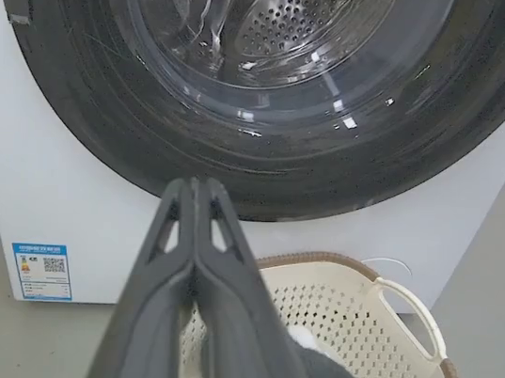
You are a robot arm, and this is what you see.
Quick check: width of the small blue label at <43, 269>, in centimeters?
7.1 cm
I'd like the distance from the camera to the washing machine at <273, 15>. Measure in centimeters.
47.9 cm
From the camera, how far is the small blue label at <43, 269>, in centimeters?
61.4 cm
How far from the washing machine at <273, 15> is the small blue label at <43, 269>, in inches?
17.0 in
